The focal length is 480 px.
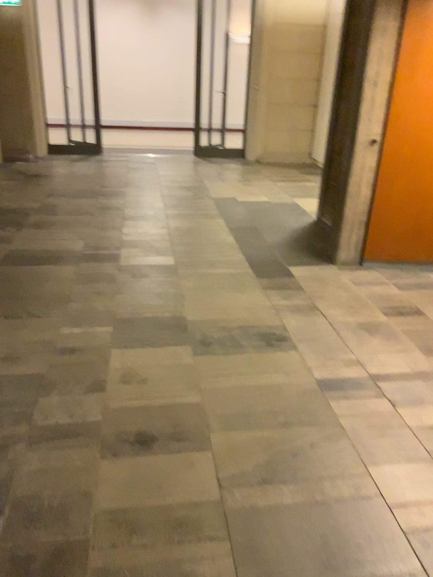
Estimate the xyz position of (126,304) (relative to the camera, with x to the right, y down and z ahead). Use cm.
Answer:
(-59, 15, 320)

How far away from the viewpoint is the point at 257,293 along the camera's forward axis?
11.4 ft

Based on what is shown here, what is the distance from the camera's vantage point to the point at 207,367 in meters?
2.56

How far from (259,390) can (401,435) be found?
68 centimetres

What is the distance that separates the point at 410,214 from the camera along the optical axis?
12.3 ft

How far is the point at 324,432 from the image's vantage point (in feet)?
7.02

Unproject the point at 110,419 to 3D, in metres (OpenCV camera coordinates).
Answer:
(-0.47, 0.61, 2.14)

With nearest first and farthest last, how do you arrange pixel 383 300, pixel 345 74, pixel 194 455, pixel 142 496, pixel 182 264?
pixel 142 496 → pixel 194 455 → pixel 383 300 → pixel 182 264 → pixel 345 74

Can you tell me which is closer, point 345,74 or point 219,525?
point 219,525

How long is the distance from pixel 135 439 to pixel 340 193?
3451 millimetres

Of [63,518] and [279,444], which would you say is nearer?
[63,518]

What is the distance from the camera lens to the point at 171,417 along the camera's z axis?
2.18m

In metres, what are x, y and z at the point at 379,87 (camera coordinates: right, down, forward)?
(1.15, -1.37, 3.40)

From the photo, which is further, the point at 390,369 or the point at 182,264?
the point at 182,264

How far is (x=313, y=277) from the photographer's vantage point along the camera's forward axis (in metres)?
3.81

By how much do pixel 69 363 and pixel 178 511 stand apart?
111 centimetres

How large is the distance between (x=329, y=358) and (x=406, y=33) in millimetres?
2303

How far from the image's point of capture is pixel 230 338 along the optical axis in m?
2.86

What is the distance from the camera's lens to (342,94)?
4.68 meters

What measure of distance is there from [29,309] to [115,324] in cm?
60

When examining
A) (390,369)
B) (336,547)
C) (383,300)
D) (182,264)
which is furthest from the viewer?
(182,264)

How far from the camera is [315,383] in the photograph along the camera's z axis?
248 centimetres

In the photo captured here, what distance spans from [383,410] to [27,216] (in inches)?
157
